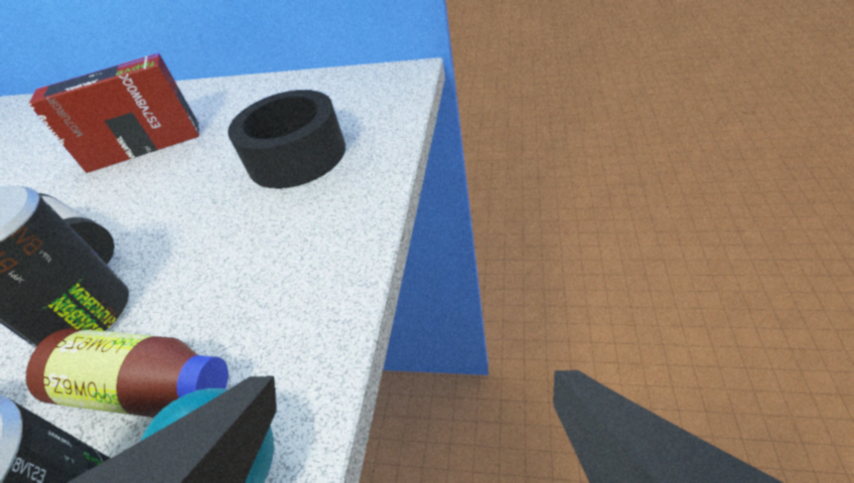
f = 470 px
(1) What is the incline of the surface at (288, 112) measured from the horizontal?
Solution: approximately 90°
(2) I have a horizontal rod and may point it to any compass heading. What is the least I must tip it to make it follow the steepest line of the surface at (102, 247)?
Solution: approximately 90°
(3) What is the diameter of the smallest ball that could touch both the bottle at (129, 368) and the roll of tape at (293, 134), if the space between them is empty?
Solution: approximately 18.7 cm
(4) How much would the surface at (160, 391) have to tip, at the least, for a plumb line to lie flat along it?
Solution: approximately 32°
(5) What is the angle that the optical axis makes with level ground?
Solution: approximately 45°
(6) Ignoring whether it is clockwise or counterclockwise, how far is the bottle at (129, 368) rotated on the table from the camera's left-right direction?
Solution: approximately 10°
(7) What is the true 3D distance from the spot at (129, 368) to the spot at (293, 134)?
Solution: approximately 24.1 cm
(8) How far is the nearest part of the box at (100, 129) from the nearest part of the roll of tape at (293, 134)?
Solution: approximately 9.7 cm
